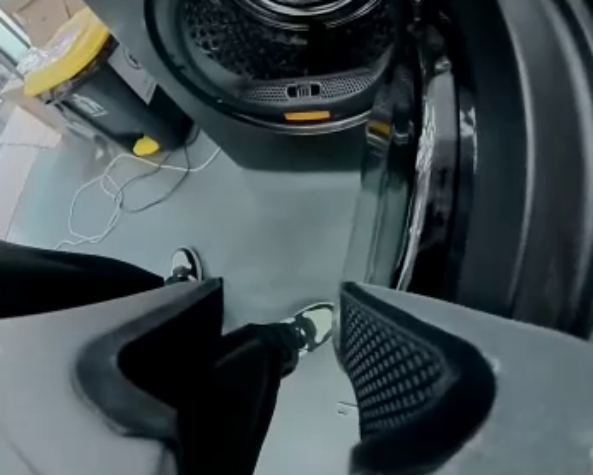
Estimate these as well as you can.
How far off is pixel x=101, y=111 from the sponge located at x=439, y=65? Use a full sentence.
There isn't a sponge in this view.
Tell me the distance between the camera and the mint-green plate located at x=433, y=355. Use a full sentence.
I can't see the mint-green plate here.
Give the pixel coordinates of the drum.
x=289, y=2
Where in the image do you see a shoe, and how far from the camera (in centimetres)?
x=318, y=325, 65.9 cm
